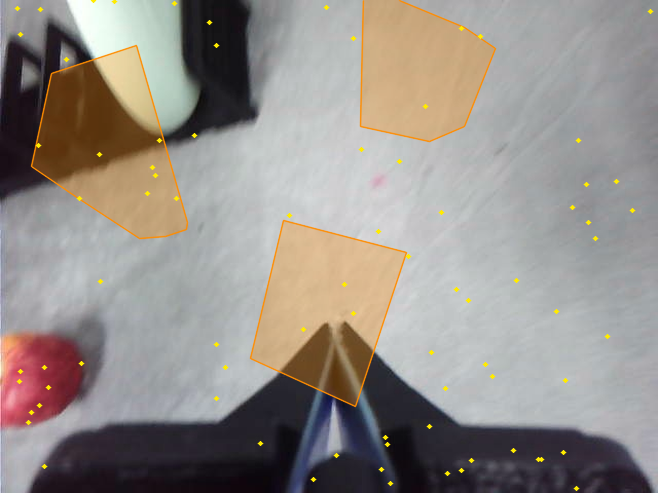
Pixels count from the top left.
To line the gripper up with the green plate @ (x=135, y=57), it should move 12cm to the left and 8cm up.
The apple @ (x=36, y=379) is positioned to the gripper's left.
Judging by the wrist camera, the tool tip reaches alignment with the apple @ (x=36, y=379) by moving down.
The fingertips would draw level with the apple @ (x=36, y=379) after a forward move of 18cm.
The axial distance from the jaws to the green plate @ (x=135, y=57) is 19cm.
